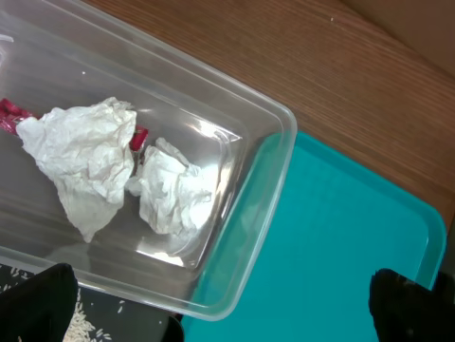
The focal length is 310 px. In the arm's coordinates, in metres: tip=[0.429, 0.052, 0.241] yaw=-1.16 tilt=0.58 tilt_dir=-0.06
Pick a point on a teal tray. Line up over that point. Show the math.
Teal tray: at (353, 227)
Going straight down, the gripper lands at: (159, 217)
Offset right in the image ~ 0.251 m
Offset up in the image ~ -0.020 m
Image right, in the arm's axes = (cos(yaw), sin(yaw)) = (cos(-1.16), sin(-1.16)) = (0.399, -0.917)
Image up, in the arm's axes = (-sin(yaw), cos(yaw)) = (0.917, 0.399)
Move = offset right * image right + offset up * image up = 0.251 * (0.399, -0.917) + (-0.020) * (0.917, 0.399) = (0.082, -0.238) m
New position = tip + move = (0.429, 0.052) + (0.082, -0.238) = (0.511, -0.186) m
Distance to move = sqrt(0.082**2 + (-0.238)**2) = 0.252 m
Lined up before moving (within 0.02 m)? 0.252 >= 0.02, so no
